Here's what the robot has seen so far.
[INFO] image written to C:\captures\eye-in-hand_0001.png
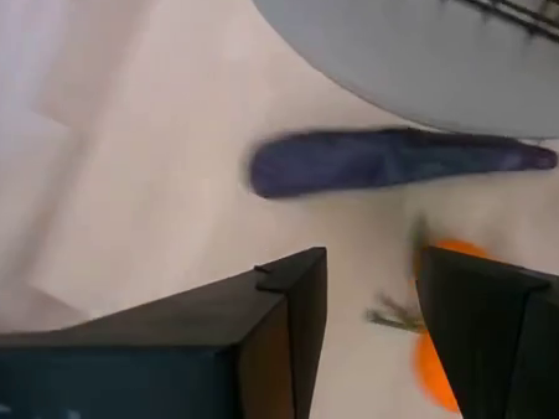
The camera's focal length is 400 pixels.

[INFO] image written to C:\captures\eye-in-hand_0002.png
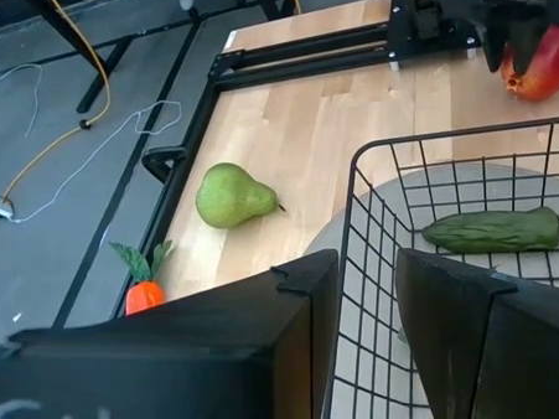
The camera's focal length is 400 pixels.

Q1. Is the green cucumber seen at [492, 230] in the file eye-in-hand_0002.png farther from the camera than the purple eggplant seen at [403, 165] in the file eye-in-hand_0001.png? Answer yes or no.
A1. Yes

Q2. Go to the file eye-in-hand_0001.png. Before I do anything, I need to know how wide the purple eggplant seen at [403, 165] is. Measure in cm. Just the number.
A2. 3.6

